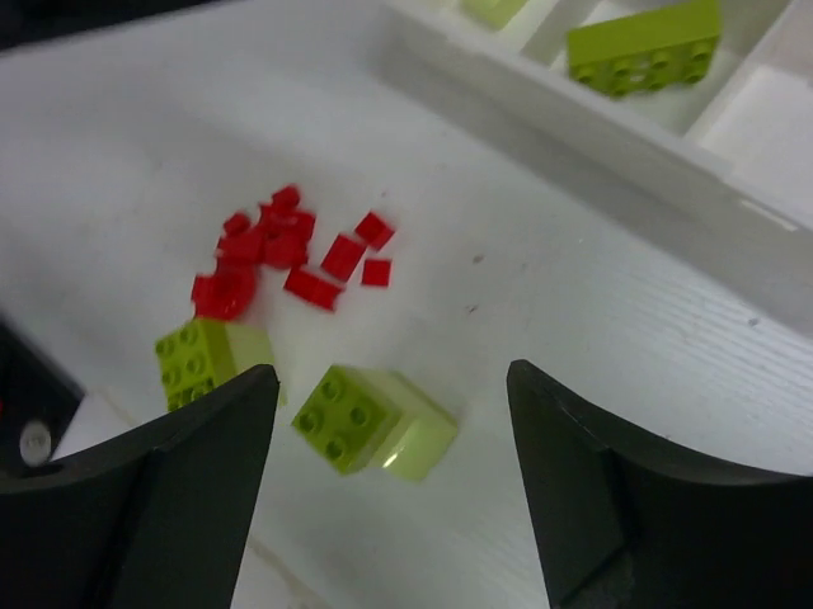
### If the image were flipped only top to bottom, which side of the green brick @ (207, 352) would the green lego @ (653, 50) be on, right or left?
right

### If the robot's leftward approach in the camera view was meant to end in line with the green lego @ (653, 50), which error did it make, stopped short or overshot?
overshot

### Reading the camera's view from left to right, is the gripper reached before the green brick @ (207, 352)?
no

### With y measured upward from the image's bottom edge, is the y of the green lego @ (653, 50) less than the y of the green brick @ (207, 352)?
no

